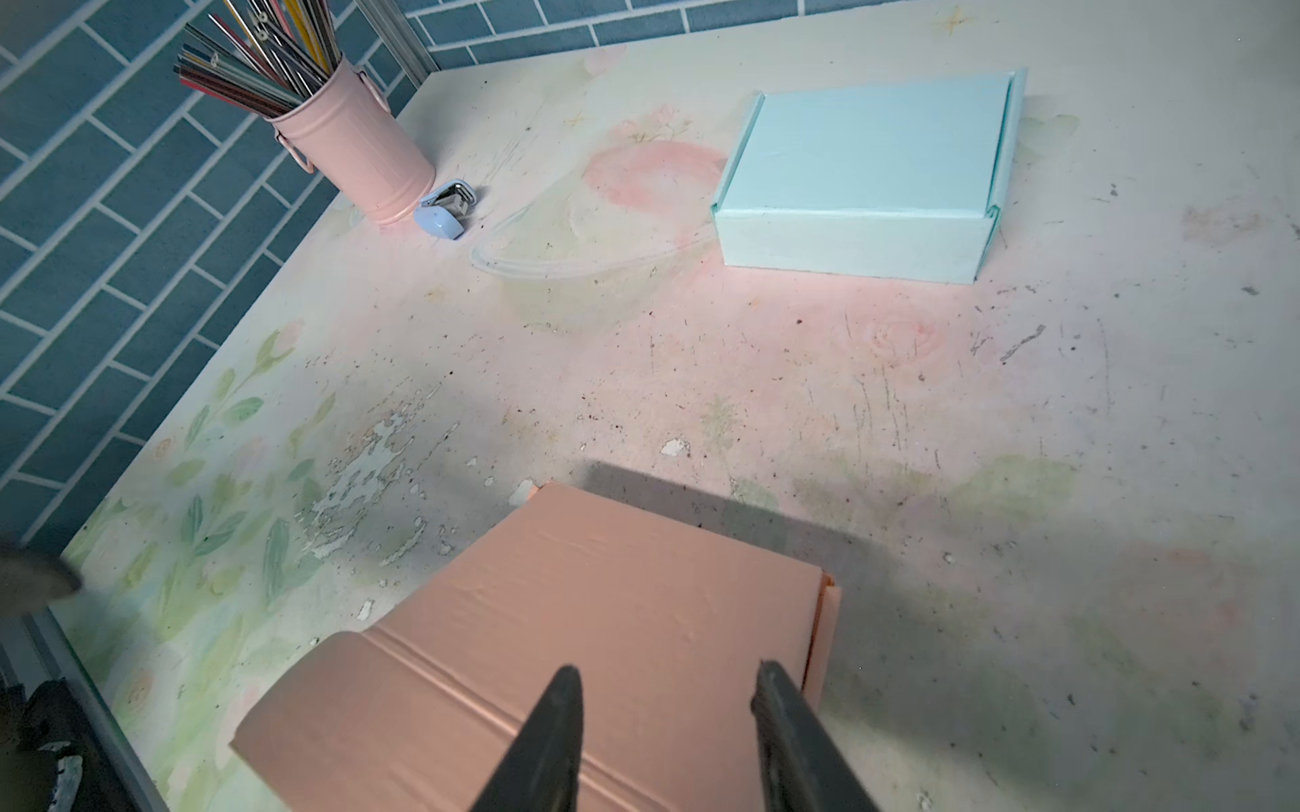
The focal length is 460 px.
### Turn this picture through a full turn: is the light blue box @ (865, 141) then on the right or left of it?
right

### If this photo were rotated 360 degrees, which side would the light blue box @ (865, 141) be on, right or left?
right

